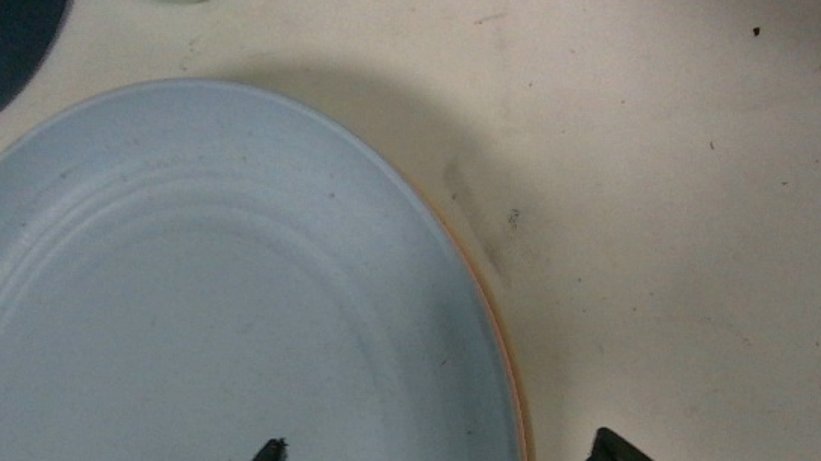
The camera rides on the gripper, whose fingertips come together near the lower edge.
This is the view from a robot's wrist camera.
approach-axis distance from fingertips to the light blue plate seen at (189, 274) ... 0.111 metres.
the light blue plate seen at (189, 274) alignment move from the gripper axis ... Left by 0.068 metres; down by 0.023 metres.
